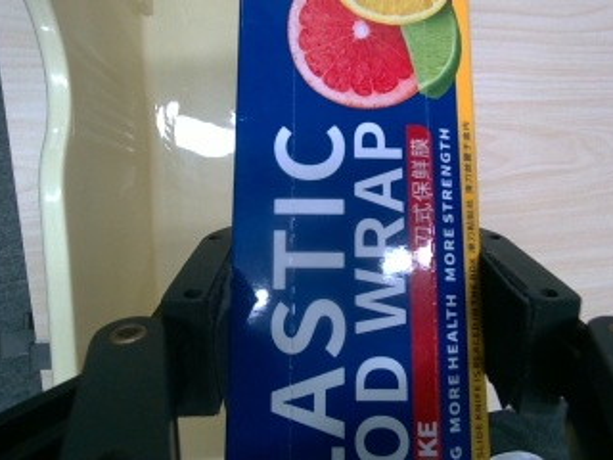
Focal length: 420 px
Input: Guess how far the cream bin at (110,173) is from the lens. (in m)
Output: About 0.234 m from the camera.
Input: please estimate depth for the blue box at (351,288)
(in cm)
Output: The depth is 8.4 cm.
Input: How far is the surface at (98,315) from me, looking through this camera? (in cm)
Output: Close to 20.4 cm.
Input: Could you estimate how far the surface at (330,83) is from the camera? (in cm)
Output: Estimated at 9.1 cm.
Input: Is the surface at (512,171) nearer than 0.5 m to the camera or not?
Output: Yes.
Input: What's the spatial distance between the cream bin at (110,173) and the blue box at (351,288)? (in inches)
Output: I get 7.7 in.
